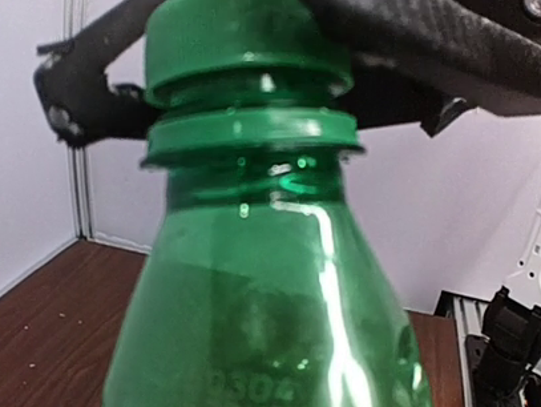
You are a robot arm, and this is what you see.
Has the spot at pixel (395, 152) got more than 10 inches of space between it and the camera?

Yes

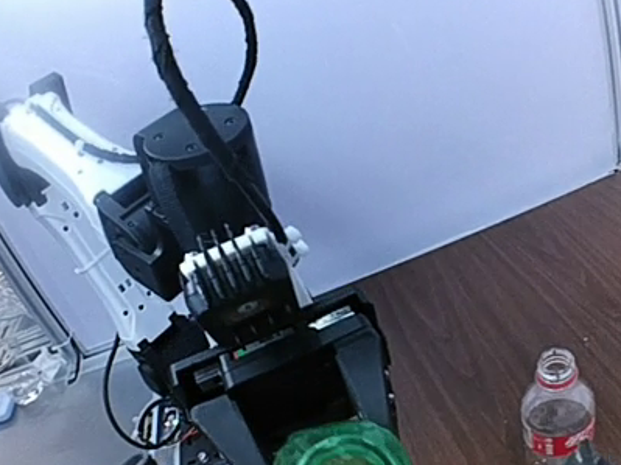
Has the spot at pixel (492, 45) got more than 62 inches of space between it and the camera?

No

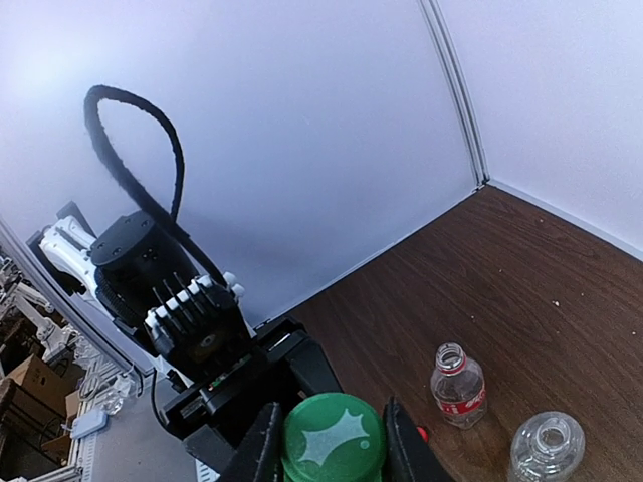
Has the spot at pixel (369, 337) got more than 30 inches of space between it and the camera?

No

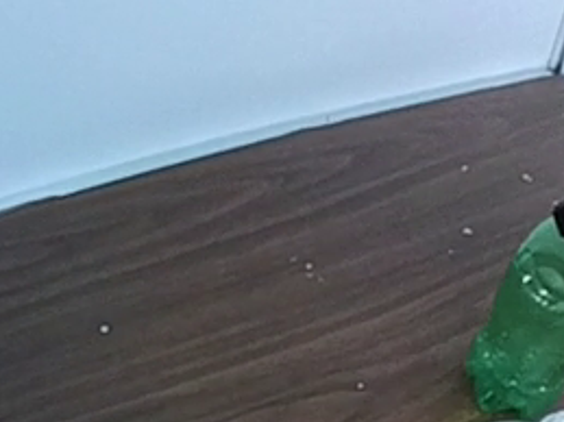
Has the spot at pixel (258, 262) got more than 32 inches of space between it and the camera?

No

